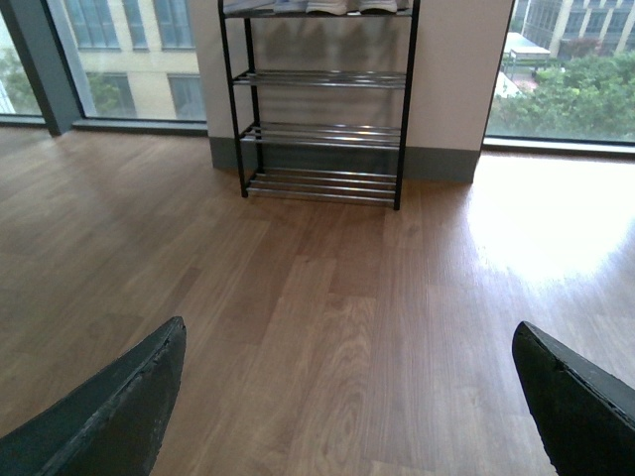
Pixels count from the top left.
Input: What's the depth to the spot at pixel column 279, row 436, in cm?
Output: That's 62 cm.
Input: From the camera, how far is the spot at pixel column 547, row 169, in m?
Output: It's roughly 1.46 m from the lens.
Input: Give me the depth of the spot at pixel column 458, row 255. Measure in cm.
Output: I'd estimate 102 cm.
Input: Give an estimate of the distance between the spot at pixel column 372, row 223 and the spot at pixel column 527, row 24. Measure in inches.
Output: Around 36 in.
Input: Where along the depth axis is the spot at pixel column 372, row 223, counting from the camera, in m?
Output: Somewhere near 1.16 m.
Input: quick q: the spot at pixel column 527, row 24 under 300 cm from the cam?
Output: yes
